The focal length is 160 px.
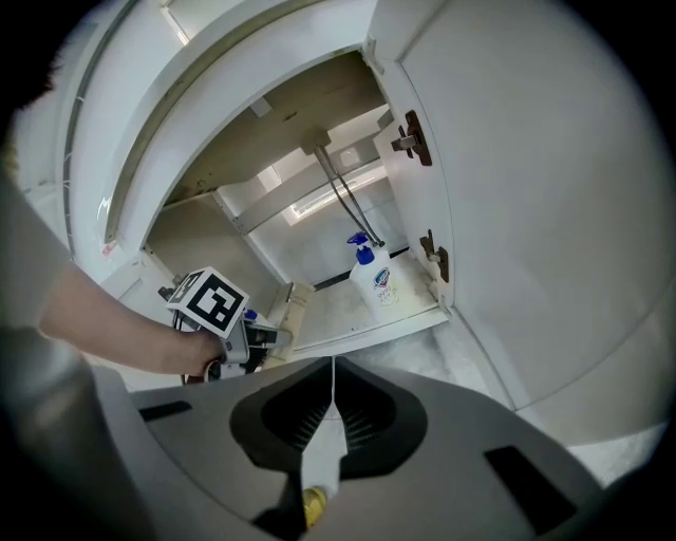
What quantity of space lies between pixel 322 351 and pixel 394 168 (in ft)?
1.494

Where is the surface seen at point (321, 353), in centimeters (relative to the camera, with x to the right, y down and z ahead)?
(-3.8, 20.0, 39.7)

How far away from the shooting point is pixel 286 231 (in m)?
0.678

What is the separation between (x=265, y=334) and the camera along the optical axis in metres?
0.222

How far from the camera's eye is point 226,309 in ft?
0.548

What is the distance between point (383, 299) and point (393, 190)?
0.286 m

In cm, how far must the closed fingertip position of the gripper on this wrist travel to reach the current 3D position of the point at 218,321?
13.5

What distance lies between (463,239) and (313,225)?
1.955 ft

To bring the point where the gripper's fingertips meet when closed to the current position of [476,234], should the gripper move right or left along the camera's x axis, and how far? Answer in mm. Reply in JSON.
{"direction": "right", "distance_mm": 142}

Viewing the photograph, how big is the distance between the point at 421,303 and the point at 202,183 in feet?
1.734

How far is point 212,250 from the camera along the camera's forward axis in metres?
0.450

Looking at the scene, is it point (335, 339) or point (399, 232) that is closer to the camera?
point (335, 339)

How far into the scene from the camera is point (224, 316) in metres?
0.162

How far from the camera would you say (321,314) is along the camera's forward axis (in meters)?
0.468

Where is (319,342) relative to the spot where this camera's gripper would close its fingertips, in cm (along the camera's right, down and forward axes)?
(-3.5, 11.6, 28.8)

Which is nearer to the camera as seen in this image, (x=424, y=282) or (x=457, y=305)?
(x=457, y=305)

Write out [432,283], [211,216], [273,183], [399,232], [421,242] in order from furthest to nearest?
[399,232] > [273,183] > [211,216] > [432,283] > [421,242]

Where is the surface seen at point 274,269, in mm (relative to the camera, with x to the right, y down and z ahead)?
(-297, -34, 742)

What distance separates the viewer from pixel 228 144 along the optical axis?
0.179 meters

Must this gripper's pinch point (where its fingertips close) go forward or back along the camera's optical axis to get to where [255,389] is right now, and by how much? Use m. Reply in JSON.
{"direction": "back", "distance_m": 0.046}

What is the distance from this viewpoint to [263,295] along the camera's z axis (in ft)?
2.024

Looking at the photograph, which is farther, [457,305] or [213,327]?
[457,305]

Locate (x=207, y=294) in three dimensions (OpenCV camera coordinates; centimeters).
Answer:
(-14.6, 2.0, 15.4)

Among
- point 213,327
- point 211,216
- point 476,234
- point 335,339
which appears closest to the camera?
point 476,234

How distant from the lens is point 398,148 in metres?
0.175

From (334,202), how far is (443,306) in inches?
20.88

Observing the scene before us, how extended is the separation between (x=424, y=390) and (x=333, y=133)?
0.659m
